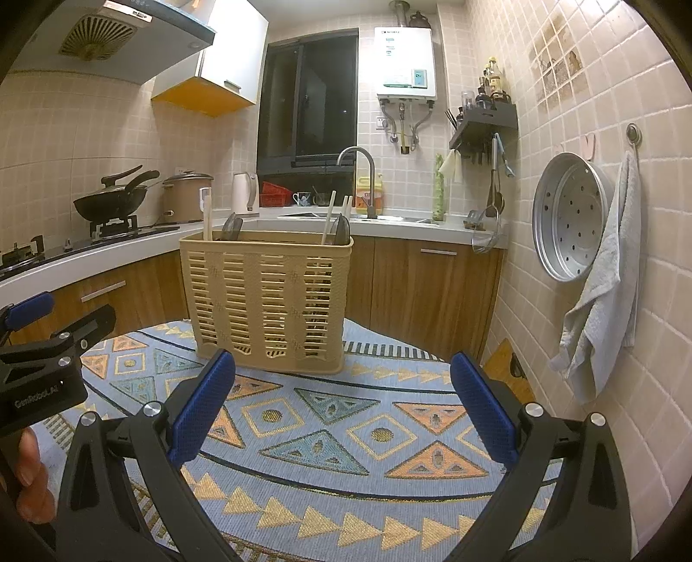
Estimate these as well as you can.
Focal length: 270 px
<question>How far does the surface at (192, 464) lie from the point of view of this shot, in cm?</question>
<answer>15 cm</answer>
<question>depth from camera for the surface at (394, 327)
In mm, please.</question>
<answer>1122 mm</answer>
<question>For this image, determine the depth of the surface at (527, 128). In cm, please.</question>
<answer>61 cm</answer>
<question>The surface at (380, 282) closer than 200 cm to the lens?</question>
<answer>Yes</answer>
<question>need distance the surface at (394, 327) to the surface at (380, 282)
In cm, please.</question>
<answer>21 cm</answer>
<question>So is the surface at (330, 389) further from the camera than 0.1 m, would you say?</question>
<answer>Yes</answer>
